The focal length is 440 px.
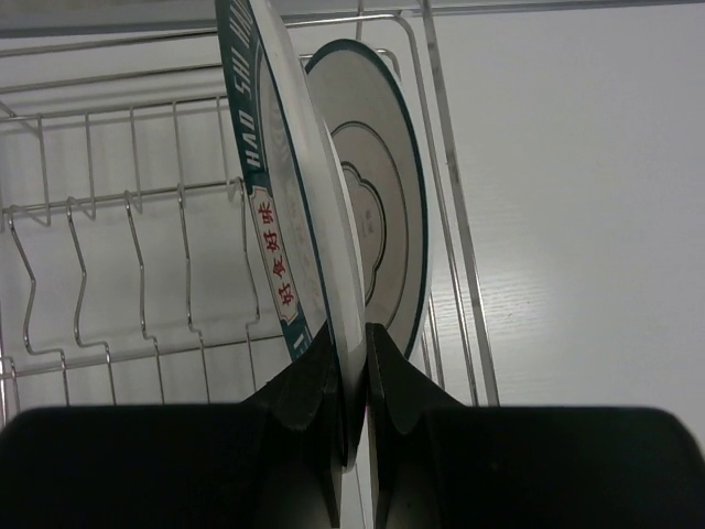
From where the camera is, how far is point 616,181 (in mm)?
345

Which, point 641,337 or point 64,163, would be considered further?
point 641,337

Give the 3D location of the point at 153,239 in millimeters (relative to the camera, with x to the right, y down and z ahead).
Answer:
(-150, -22, 312)

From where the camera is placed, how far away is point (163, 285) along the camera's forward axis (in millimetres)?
310

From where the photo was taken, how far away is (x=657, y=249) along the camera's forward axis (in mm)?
342

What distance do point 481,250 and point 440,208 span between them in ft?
0.148

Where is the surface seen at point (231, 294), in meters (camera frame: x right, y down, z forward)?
(-0.093, 0.018, 0.313)

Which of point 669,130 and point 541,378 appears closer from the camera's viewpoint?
point 541,378

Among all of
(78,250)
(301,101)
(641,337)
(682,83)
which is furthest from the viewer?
(682,83)

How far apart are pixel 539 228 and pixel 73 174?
35.1 cm

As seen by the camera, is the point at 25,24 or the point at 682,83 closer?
the point at 25,24

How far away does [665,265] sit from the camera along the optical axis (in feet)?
1.120

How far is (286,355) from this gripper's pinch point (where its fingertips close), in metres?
0.176

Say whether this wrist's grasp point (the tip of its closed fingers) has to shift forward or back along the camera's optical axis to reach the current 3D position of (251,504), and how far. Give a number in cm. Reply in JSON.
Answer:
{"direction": "back", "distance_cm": 11.0}

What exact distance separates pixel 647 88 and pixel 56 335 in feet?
1.623

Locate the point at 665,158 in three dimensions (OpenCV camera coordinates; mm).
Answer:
(249, -91, 350)

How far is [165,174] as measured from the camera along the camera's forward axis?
31.6cm

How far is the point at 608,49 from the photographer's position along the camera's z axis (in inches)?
13.98

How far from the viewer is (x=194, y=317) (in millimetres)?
310

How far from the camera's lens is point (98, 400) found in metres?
0.300

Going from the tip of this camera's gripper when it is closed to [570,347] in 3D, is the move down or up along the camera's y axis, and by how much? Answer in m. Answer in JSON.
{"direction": "down", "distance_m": 0.038}

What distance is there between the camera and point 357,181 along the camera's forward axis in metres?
0.216

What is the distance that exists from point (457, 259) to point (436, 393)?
25.3 cm

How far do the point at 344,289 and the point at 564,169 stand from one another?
11.79 inches

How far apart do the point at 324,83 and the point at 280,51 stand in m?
0.117

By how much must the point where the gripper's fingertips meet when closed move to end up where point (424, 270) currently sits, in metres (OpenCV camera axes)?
(0.025, -0.021, 0.003)

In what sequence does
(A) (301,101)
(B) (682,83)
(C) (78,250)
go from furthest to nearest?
(B) (682,83) > (C) (78,250) > (A) (301,101)
